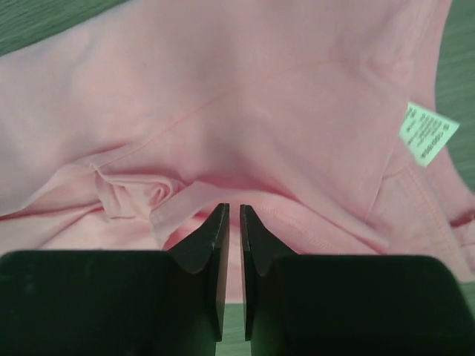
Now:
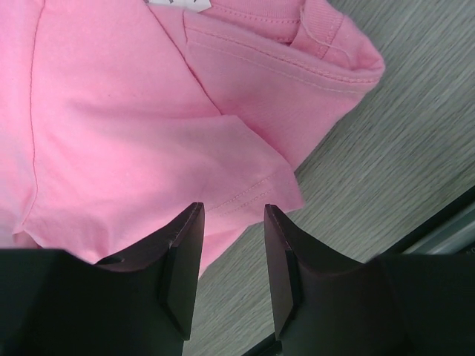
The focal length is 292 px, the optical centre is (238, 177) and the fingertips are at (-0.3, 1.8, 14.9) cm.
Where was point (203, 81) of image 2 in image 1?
[380, 201]
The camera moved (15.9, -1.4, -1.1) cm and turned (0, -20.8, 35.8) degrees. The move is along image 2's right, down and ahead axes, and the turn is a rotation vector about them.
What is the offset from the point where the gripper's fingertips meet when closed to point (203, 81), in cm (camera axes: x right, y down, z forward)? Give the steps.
Same point in image 1: (380, 201)
Lens distortion: small
Without the rotation = (380, 201) rotated by (0, 20.8, -35.8) degrees = (521, 55)
Disparity in x = 521 - 203 = 318 px
Pixels from centre = 521 - 238 = 283 px
Depth = (focal length * move right - pixels from centre * move ahead) / disparity = (292 * 15.9 - 283 * (-1.1)) / 318 = (4642.8 - (-311.3)) / 318 = 4954.1 / 318 = 15.6 cm
Right of the camera = (x - centre x) * depth / focal length = (203 - 238) * 15.6 / 292 = -1.9 cm
Down from the camera = (y - centre y) * depth / focal length = (81 - 177) * 15.6 / 292 = -5.1 cm
Offset = (right, down, depth) - fingertips = (-1.9, -5.1, 15.6) - (-0.3, 1.8, 14.9) = (-1.6, -6.9, 0.7) cm
Would the fingertips close on that exact spot? no
